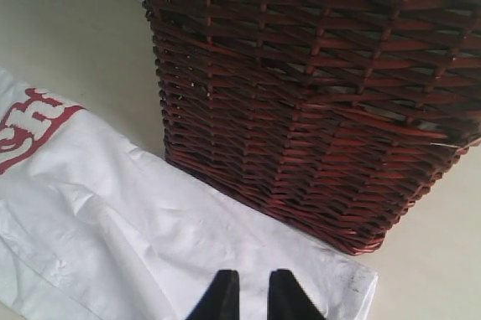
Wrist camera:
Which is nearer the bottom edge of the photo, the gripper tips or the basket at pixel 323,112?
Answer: the gripper tips
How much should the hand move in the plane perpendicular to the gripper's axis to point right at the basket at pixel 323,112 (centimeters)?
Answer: right: 5.7 and up: 1.3
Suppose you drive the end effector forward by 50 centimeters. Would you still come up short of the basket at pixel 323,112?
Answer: nope
